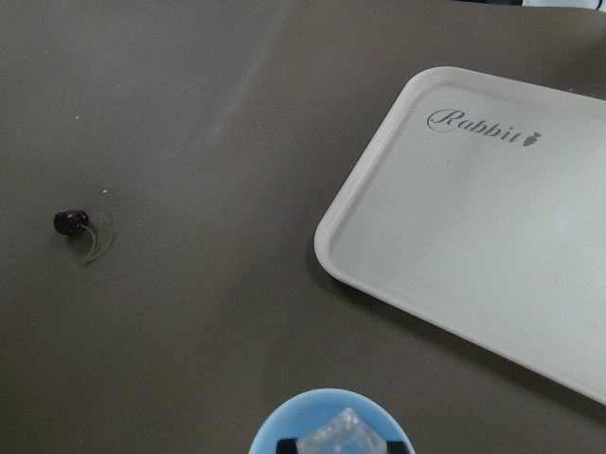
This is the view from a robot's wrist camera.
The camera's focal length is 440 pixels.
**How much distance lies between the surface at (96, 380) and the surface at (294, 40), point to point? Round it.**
0.37 meters.

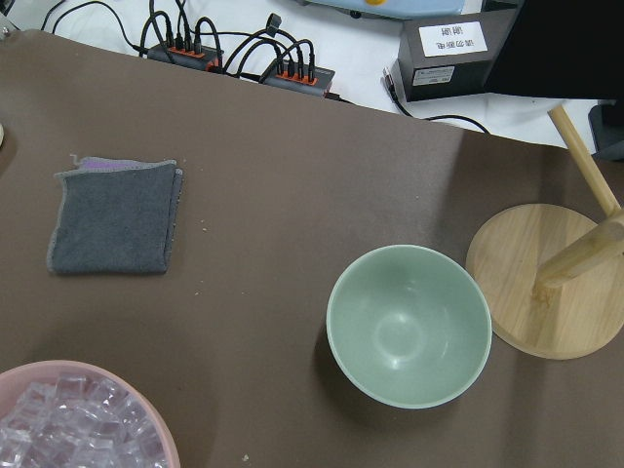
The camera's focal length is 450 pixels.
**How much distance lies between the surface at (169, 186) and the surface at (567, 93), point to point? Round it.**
0.43 meters.

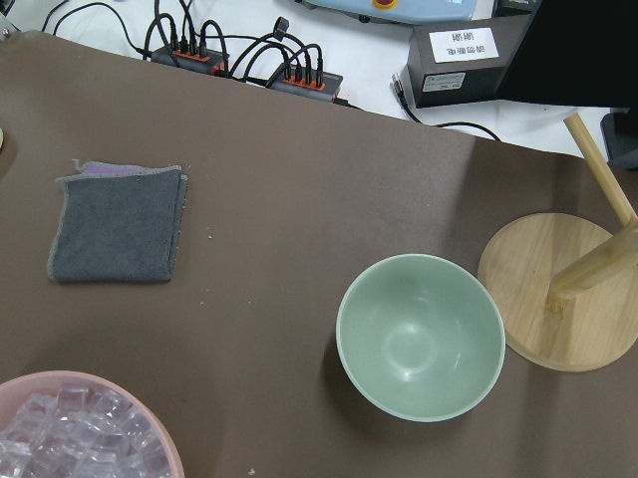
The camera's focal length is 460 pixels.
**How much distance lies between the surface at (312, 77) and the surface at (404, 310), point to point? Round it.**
0.36 meters.

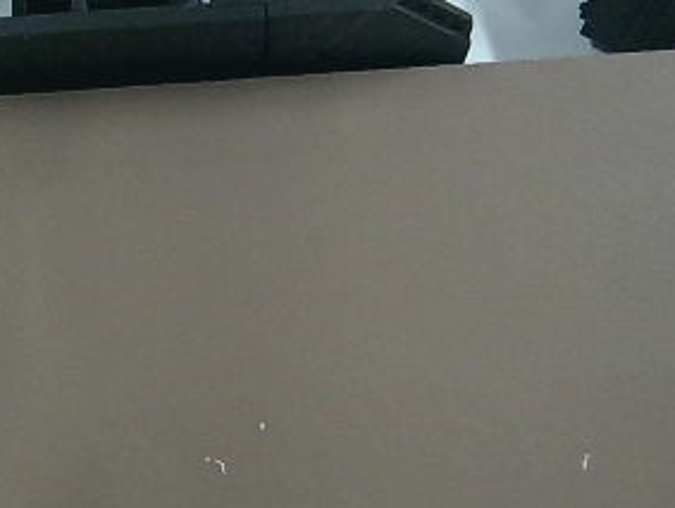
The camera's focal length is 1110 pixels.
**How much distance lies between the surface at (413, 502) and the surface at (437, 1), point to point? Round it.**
0.24 meters.

